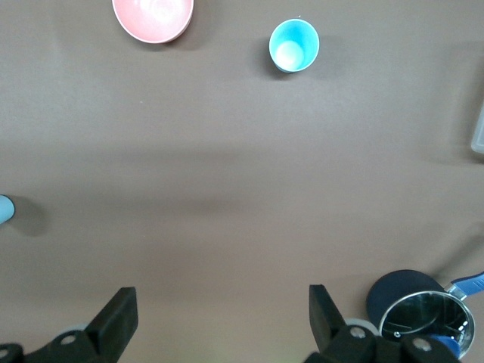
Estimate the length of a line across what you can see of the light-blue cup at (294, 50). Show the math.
Real span ≈ 8.5 cm
Opposite edges: (294, 19), (294, 71)
Span in the image = 71 - 19 = 52 px
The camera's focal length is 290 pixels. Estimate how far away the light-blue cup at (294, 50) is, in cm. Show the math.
Depth = focal length × real span / span in the image = 290 × 8.5 / 52 = 47.4 cm
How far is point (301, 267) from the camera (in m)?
0.618
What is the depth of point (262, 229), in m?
0.604
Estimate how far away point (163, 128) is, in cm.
57.0
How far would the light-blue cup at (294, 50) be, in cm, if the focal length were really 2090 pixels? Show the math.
Depth = focal length × real span / span in the image = 2090 × 8.5 / 52 = 341.6 cm
